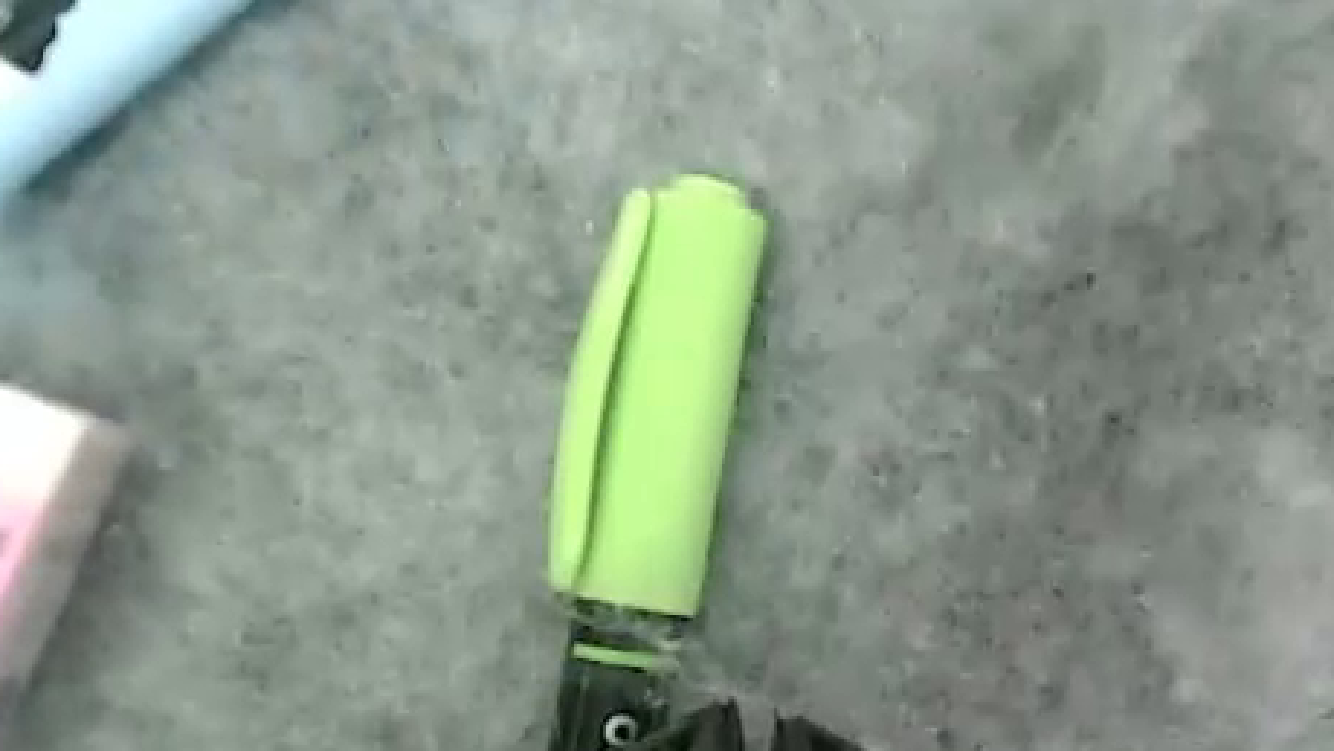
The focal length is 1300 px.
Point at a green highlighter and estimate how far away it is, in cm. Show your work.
Location: (653, 378)
Edge pixels: (555, 472), (718, 501)
Size in the image = √((718 − 555)² + (501 − 472)²) = 166 px
Actual size ≈ 1.5 cm
Distance from the camera = focal length × actual size ÷ size in the image = 1300 × 1.5 ÷ 166 = 11.7 cm
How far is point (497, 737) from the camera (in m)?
0.13
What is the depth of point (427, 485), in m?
0.12
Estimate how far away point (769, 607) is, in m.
0.13
